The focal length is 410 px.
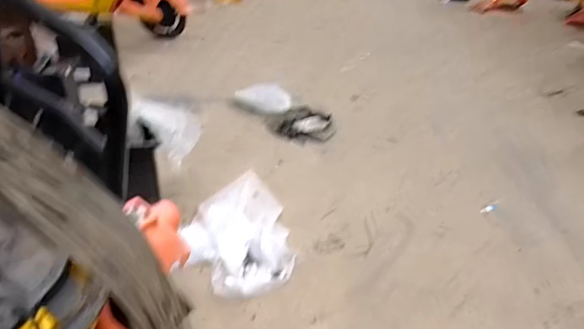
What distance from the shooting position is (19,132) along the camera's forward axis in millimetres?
398

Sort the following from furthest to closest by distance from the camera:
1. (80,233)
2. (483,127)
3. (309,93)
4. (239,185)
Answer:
1. (309,93)
2. (483,127)
3. (239,185)
4. (80,233)

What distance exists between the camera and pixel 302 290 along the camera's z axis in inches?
41.00

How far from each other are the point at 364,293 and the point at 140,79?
176.2 cm

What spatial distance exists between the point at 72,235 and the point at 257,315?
0.681 metres

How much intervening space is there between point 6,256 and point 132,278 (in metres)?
0.106

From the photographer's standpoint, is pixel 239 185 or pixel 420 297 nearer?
pixel 420 297

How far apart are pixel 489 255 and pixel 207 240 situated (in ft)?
2.586

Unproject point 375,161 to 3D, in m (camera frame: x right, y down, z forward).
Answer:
(0.331, -0.013, 1.633)

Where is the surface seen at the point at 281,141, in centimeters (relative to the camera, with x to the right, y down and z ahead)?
(-4.3, -9.7, 172.5)

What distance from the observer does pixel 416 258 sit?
44.92 inches

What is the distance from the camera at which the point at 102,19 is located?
93.34 inches

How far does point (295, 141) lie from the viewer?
1.741 meters

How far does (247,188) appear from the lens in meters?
1.355

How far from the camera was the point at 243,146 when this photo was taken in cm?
167.5

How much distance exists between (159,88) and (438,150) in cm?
144.4

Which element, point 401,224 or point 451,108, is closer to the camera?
point 401,224

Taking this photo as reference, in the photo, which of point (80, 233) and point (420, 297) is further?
point (420, 297)

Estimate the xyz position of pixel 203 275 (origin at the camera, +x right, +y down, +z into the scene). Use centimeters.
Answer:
(-22.8, 28.6, 106.7)

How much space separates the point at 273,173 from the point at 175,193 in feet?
1.321

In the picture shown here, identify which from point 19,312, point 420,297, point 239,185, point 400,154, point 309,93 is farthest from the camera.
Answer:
point 309,93

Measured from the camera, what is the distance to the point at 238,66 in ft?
8.095

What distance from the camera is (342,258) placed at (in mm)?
1158
